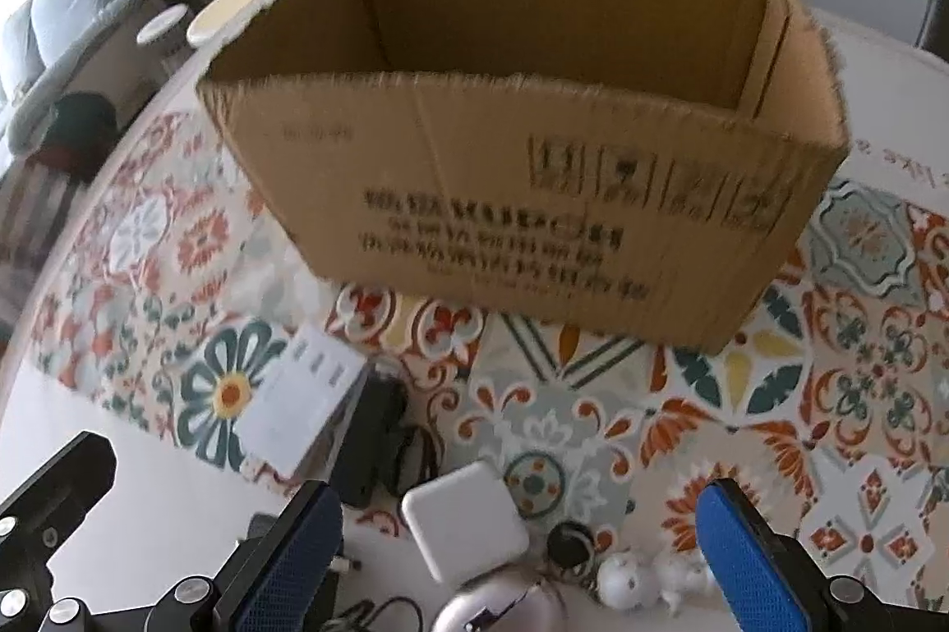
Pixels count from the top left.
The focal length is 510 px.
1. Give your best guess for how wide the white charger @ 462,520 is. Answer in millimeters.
44
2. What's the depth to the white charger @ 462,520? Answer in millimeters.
199
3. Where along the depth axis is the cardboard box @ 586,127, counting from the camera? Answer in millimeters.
134
